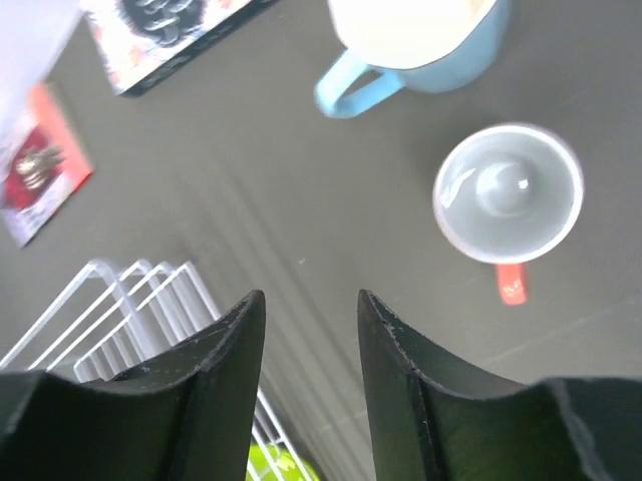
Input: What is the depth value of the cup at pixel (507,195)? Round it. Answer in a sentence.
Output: The cup at pixel (507,195) lies at roughly 26 centimetres from the camera.
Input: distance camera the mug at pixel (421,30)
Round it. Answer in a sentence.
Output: The depth of the mug at pixel (421,30) is 18 centimetres.
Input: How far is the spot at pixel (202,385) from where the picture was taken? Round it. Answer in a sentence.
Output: The spot at pixel (202,385) is at a depth of 7 centimetres.
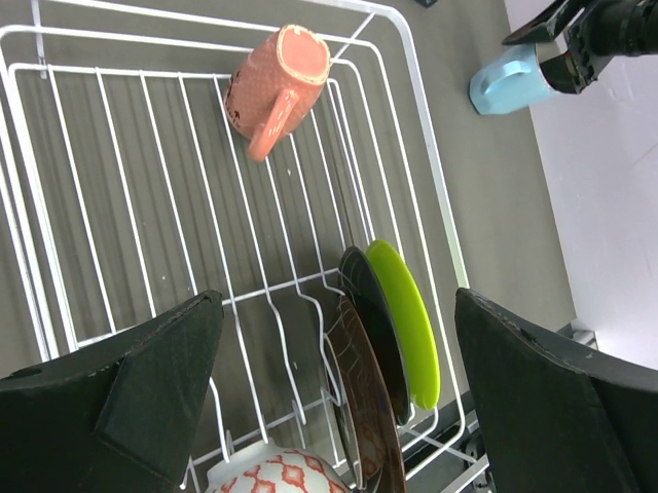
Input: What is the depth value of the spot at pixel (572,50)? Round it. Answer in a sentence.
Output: The spot at pixel (572,50) lies at roughly 45 centimetres from the camera.
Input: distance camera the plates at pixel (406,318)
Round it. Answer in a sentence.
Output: The depth of the plates at pixel (406,318) is 29 centimetres.
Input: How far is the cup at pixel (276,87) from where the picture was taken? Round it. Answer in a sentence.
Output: The cup at pixel (276,87) is at a depth of 29 centimetres.
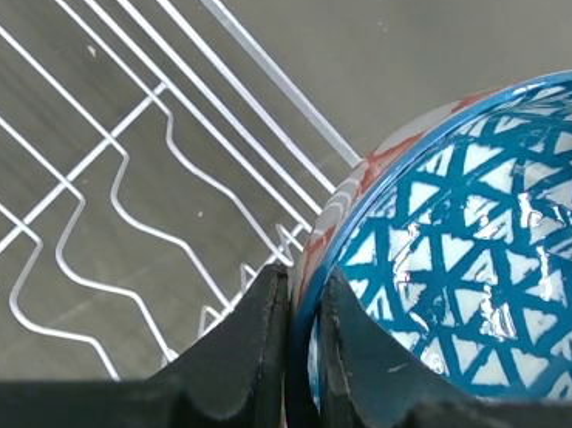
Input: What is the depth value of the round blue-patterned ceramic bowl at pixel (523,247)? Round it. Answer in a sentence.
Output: The round blue-patterned ceramic bowl at pixel (523,247) lies at roughly 17 centimetres from the camera.
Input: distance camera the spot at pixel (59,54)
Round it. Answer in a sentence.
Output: The depth of the spot at pixel (59,54) is 31 centimetres.
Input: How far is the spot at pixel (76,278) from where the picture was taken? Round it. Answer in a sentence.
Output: The spot at pixel (76,278) is at a depth of 33 centimetres.
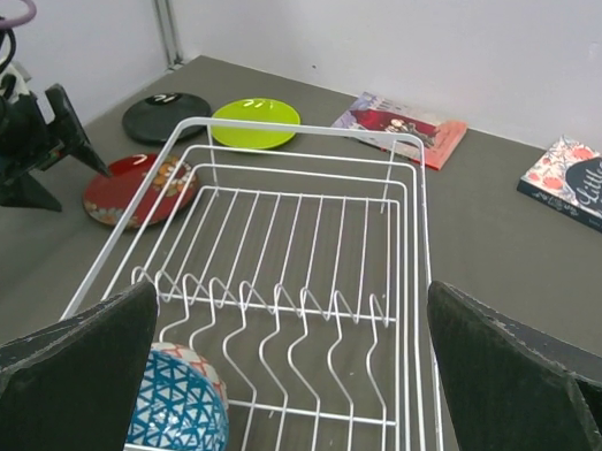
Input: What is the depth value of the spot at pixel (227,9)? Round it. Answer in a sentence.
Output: The spot at pixel (227,9) lies at roughly 88 centimetres from the camera.
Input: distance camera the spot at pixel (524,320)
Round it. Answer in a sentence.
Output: The depth of the spot at pixel (524,320) is 50 centimetres.
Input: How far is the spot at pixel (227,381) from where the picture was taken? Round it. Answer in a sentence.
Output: The spot at pixel (227,381) is at a depth of 45 centimetres.
